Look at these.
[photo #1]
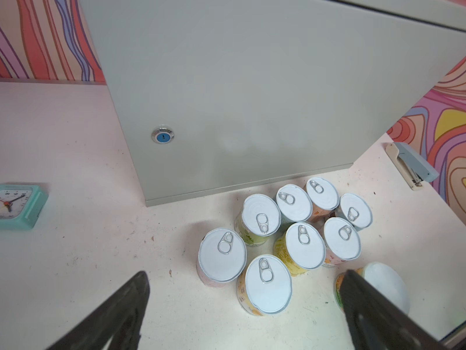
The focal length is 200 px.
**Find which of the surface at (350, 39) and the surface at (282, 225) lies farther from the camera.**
surface at (282, 225)

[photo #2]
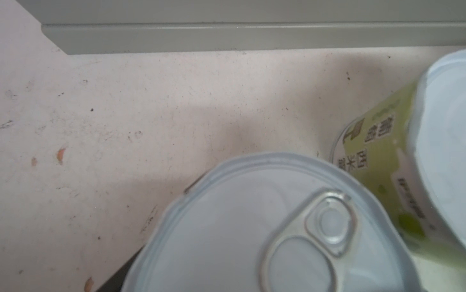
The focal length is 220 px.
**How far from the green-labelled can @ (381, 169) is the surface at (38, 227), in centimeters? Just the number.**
15.8

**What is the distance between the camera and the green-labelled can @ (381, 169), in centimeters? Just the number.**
7.6

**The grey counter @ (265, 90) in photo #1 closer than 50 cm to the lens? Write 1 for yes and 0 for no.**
1

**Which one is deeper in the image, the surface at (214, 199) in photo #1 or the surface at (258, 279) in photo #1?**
surface at (214, 199) in photo #1

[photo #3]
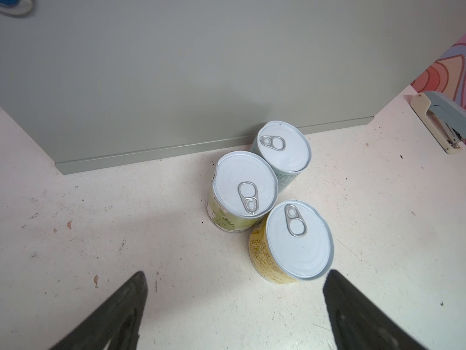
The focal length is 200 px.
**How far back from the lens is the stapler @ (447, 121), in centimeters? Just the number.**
43.2

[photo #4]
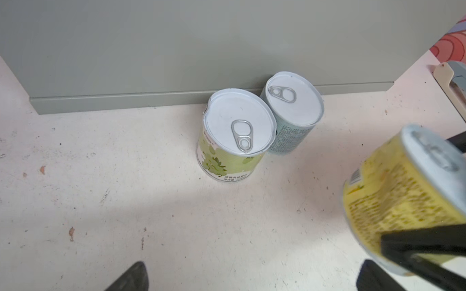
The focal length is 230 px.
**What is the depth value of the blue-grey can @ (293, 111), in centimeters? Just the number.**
24.7

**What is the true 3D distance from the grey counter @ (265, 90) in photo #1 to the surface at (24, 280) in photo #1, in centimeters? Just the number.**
41.2

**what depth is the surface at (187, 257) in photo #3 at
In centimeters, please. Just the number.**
22.3

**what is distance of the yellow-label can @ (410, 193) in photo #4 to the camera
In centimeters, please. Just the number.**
12.1

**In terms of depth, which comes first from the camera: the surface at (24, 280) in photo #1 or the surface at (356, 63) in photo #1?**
surface at (356, 63) in photo #1

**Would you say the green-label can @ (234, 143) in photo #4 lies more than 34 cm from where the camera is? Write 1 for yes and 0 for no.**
0

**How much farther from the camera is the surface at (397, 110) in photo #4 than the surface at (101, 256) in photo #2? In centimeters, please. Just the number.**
28.2

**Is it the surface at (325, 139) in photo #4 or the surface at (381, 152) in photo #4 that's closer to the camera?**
surface at (381, 152) in photo #4

